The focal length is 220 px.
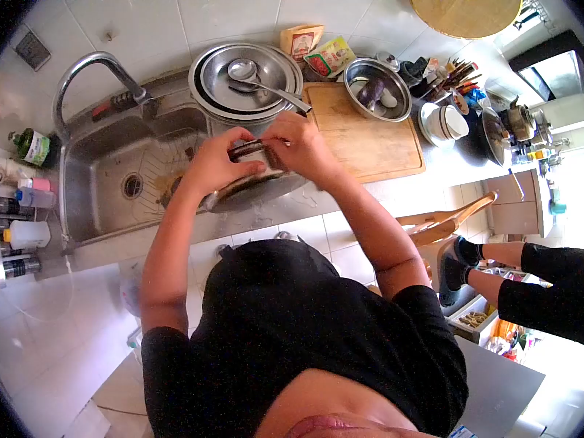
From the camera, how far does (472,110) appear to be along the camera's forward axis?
2.557ft

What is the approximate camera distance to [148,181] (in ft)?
2.29

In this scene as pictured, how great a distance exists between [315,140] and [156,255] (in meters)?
0.28

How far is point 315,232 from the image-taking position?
1441 millimetres

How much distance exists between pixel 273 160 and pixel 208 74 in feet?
1.25

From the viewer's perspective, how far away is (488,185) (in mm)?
1756

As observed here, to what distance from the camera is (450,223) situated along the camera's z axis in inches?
24.77

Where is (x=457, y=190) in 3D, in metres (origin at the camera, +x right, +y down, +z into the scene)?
(1.602, -0.287, 1.714)

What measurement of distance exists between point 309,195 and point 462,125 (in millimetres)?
670

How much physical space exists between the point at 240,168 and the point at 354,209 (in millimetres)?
175

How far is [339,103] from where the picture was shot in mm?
594

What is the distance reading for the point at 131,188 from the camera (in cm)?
68.0

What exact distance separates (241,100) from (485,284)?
3.550 feet

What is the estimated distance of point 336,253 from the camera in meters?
1.48

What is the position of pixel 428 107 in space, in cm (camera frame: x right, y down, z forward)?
(52.2, -43.8, 66.5)

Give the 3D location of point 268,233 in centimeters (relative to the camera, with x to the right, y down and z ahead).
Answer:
(-15.0, 8.9, 140.7)

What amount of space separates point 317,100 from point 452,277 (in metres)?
0.94

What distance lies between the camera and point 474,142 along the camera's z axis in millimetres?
857
